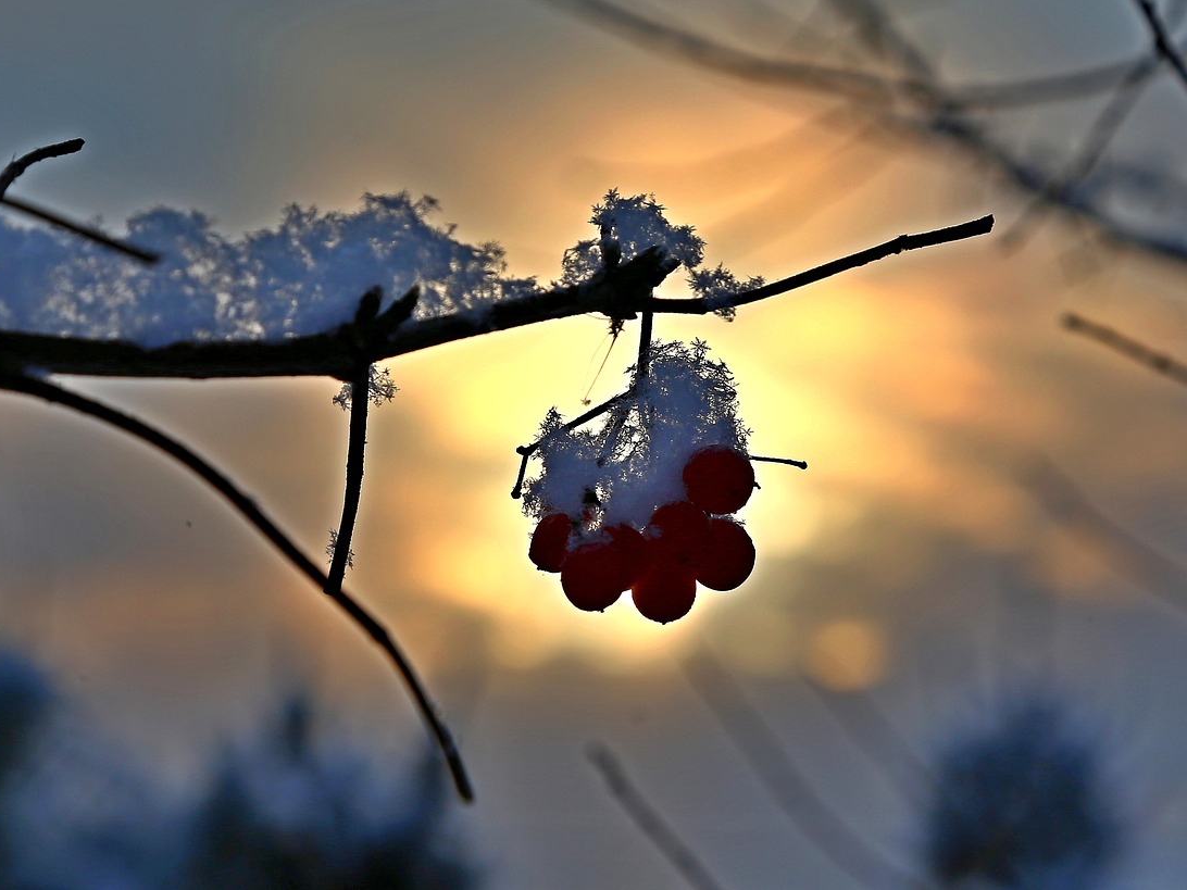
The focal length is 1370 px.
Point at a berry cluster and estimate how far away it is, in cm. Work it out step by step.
Location: (659, 543)
Opposite edges: (561, 580), (750, 493)
Span in pixels = √((750 - 561)² + (580 - 493)²) = 208 px
True span ≈ 2.8 cm
Distance = focal length · true span / span in pixels = 1370 · 2.8 / 208 = 18.4 cm
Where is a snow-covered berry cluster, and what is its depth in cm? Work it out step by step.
Location: (648, 492)
Opposite edges: (595, 609), (706, 350)
Span in pixels = √((706 - 595)² + (609 - 350)²) = 282 px
True span ≈ 3.8 cm
Distance = focal length · true span / span in pixels = 1370 · 3.8 / 282 = 18.5 cm
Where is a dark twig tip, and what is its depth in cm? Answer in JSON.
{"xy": [24, 165], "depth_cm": 14.7}
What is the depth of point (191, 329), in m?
0.13
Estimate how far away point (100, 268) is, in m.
0.14
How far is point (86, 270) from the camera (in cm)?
13.8
